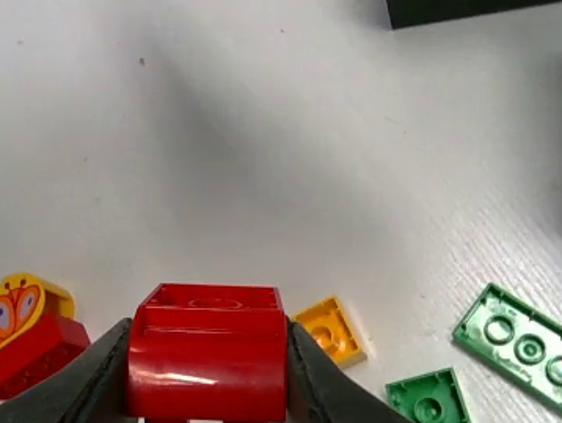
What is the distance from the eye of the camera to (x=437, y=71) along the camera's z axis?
1.197ft

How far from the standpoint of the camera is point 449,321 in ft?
1.019

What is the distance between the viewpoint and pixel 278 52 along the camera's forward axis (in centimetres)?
40.3

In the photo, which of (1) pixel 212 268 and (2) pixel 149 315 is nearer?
(2) pixel 149 315

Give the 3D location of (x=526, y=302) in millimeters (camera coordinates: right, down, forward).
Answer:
(119, 45, 304)

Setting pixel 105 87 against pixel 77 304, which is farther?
pixel 105 87

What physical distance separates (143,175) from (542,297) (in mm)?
245

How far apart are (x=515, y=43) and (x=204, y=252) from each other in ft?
0.689

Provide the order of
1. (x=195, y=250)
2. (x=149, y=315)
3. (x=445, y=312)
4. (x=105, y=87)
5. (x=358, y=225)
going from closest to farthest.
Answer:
(x=149, y=315) → (x=445, y=312) → (x=358, y=225) → (x=195, y=250) → (x=105, y=87)

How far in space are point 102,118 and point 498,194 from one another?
0.263m

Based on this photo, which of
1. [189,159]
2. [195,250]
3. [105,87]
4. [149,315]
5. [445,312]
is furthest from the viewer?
[105,87]

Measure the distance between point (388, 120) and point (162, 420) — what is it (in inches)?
10.80

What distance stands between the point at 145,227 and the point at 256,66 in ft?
0.410

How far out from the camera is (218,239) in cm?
36.6

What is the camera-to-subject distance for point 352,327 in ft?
1.059

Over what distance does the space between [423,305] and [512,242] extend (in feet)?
0.178

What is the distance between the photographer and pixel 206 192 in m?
0.380

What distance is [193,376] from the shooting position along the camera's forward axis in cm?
11.5

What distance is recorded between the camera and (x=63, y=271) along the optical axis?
391mm

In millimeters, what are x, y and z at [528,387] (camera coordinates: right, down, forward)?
(113, 80, 281)

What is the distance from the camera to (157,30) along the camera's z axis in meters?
0.442

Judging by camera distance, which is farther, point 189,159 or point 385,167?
point 189,159

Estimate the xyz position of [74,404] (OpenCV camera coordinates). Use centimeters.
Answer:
(-3.1, 2.9, 8.9)
